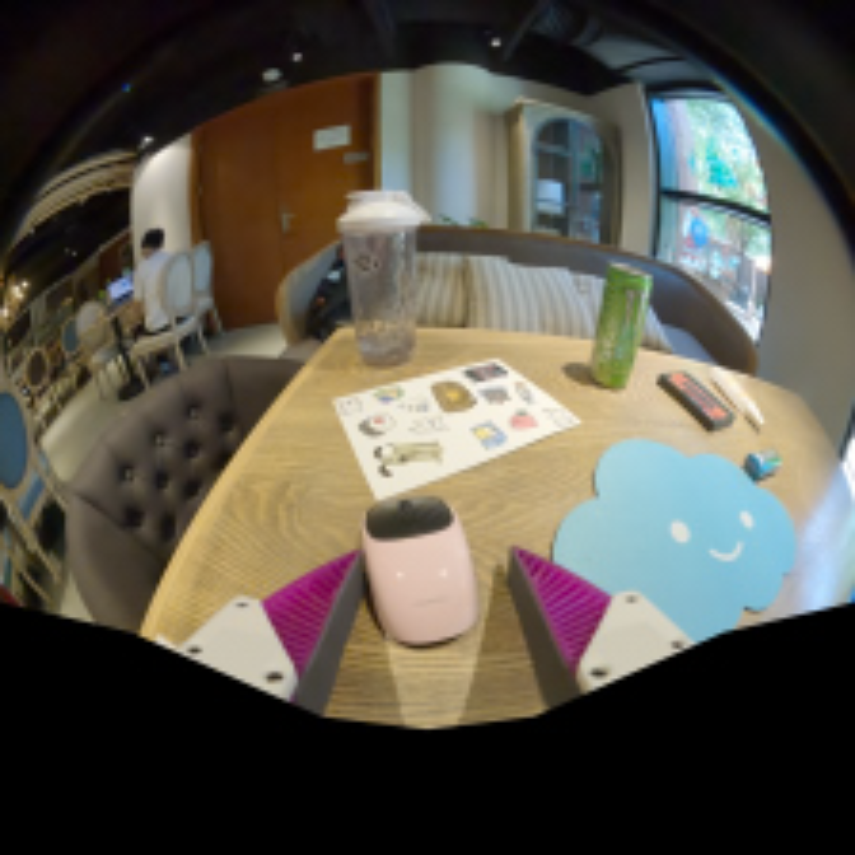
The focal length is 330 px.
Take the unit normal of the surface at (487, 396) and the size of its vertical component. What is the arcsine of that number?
89°.
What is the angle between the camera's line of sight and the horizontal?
38°.
